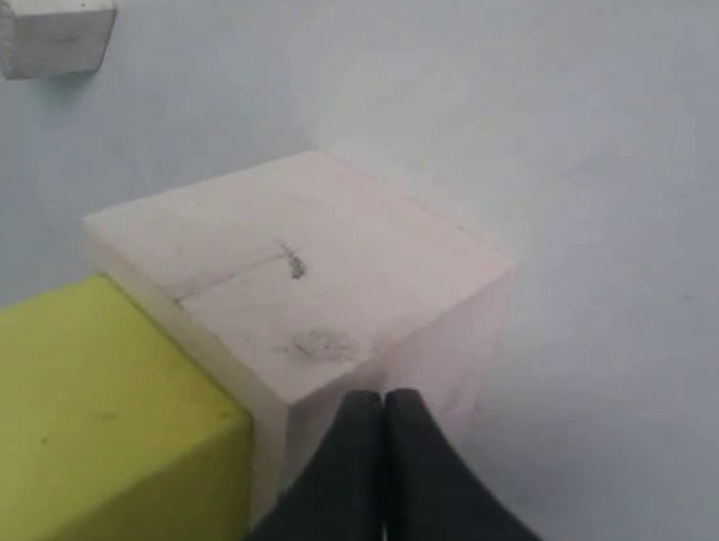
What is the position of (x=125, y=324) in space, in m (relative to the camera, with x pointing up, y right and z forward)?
(-0.012, -0.053, 0.149)

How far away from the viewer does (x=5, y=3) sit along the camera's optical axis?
0.810 ft

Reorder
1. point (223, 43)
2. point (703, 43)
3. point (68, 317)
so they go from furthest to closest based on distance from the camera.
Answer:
point (223, 43) > point (68, 317) > point (703, 43)

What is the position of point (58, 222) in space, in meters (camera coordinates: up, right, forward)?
(0.030, -0.183, 0.405)

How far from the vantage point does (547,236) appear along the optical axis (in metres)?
0.16

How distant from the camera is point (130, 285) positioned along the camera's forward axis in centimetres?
15.2

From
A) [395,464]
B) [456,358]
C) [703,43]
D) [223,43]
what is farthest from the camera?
[223,43]

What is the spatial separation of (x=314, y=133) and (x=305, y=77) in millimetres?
17

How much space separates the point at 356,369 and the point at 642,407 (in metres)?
0.07

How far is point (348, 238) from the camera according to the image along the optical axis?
0.553 feet

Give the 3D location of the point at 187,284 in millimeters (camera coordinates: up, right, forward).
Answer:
(-3, -38, 144)

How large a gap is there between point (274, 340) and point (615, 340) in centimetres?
8.2

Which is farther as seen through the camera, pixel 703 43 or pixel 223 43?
pixel 223 43

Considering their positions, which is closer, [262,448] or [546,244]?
[262,448]

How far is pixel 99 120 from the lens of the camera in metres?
0.32

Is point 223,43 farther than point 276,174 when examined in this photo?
Yes

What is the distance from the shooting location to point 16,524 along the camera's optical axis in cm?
11.0

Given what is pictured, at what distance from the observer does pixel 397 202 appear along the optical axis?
188mm

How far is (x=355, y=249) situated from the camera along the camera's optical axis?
16.5 cm

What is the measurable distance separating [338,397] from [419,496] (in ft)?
0.17

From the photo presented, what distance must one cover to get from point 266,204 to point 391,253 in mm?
37

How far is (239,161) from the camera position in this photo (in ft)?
0.80

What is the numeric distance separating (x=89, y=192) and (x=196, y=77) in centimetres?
14.3
